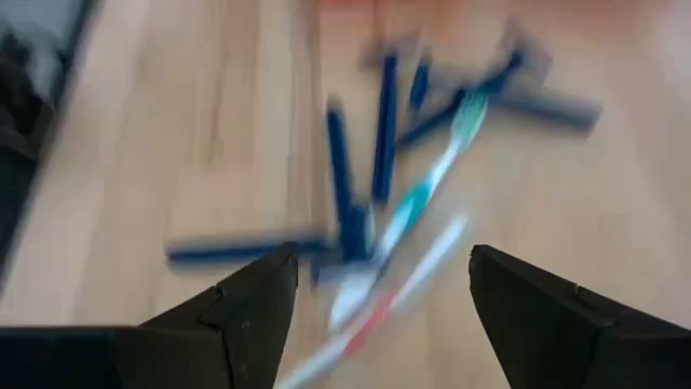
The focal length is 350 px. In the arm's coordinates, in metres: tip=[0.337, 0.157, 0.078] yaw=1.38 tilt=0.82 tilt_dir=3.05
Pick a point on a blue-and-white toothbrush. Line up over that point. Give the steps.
Blue-and-white toothbrush: at (358, 281)
Where the gripper would land: (383, 300)
Error right in the image ≈ -0.013 m
Error up in the image ≈ 0.010 m
Image right, in the arm's axes = (cos(yaw), sin(yaw)) = (cos(1.38), sin(1.38)) = (0.190, 0.982)
Image up, in the arm's axes = (-sin(yaw), cos(yaw)) = (-0.982, 0.190)
Move = error right · image right + error up · image up = -0.013 · (0.190, 0.982) + 0.010 · (-0.982, 0.190) = (-0.012, -0.011) m
Target = tip + move = (0.337, 0.157) + (-0.012, -0.011) = (0.325, 0.146) m
Distance to move = √((-0.012)² + (-0.011)²) = 0.016 m
Lined up to begin with (within 0.02 m)? 0.016 < 0.02, so yes
